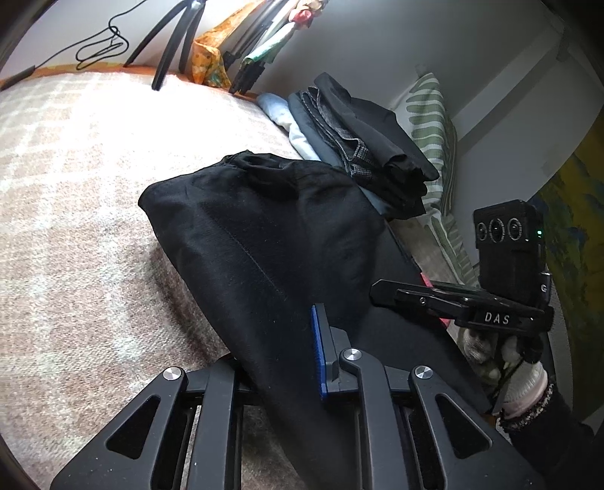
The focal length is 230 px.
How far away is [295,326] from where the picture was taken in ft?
0.356

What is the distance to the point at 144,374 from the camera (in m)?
0.074

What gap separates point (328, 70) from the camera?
436 millimetres

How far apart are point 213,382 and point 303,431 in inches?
1.77

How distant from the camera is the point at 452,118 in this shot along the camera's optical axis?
87.6 centimetres

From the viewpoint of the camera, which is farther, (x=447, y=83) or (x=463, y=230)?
(x=463, y=230)

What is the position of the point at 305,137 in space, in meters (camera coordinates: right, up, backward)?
(0.011, 0.161, -0.301)

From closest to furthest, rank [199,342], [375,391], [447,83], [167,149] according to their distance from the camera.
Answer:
[375,391], [199,342], [167,149], [447,83]

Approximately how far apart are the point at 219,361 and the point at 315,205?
0.441 feet

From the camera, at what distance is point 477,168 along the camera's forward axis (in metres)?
1.078

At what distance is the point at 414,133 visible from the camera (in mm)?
607

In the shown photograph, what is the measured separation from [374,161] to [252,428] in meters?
0.283

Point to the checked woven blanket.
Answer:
(76, 211)

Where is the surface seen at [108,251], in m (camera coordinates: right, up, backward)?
(-0.099, 0.000, -0.092)

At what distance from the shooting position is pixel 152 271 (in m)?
0.104

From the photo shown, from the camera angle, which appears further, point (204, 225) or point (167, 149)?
point (167, 149)

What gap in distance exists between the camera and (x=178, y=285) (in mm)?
110

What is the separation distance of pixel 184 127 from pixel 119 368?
0.223 metres
